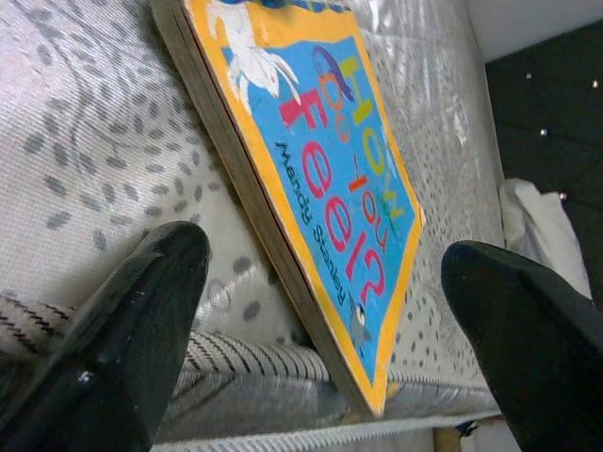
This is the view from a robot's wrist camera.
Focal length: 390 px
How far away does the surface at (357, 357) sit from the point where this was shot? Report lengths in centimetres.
It's 15.2 centimetres away.

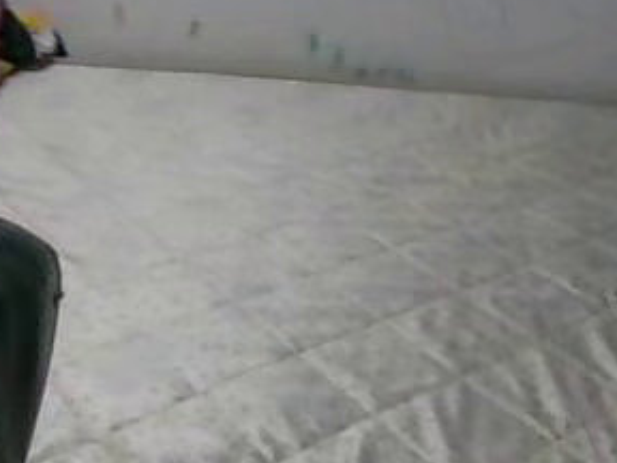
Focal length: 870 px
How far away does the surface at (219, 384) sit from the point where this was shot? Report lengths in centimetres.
It's 70.6 centimetres away.

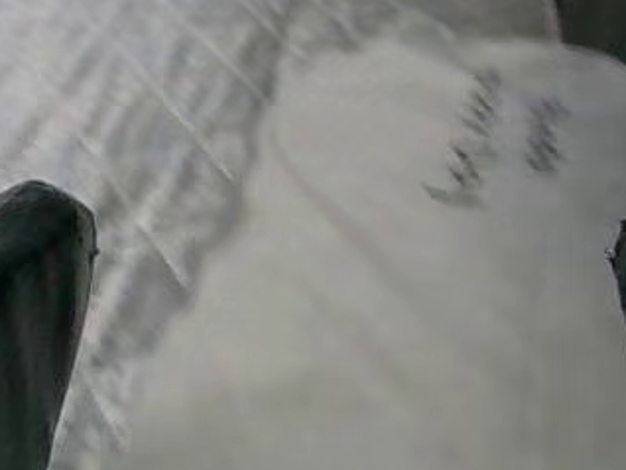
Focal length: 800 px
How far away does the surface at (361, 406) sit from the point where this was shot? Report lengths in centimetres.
It's 34.7 centimetres away.

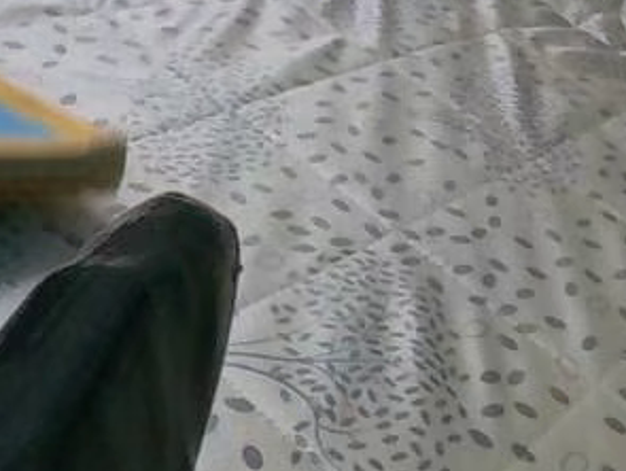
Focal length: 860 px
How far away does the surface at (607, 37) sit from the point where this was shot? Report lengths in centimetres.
It's 54.7 centimetres away.

